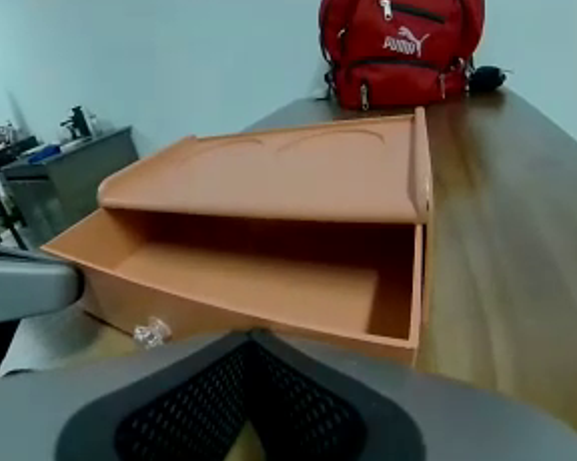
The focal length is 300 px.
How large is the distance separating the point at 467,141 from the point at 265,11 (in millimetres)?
757

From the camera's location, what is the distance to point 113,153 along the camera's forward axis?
48.32 inches

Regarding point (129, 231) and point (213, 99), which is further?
point (213, 99)

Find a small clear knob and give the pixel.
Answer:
(151, 329)

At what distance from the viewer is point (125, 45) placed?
1021mm

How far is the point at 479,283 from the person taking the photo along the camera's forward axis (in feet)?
0.560

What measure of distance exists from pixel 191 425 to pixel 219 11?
1093mm

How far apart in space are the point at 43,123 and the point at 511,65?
2407mm

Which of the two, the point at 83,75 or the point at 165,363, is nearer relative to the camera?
the point at 165,363

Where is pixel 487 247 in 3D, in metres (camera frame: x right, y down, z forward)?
(0.138, 0.014, 0.194)

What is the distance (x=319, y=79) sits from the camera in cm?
84.6

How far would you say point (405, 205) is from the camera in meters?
0.146

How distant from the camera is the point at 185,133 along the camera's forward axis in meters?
1.159

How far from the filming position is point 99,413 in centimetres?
5.2

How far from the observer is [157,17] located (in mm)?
903

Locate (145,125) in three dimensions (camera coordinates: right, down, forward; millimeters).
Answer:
(-647, -470, 1221)

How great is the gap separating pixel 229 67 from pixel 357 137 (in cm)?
89.5

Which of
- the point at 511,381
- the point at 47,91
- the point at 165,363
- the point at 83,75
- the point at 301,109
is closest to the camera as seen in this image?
the point at 165,363
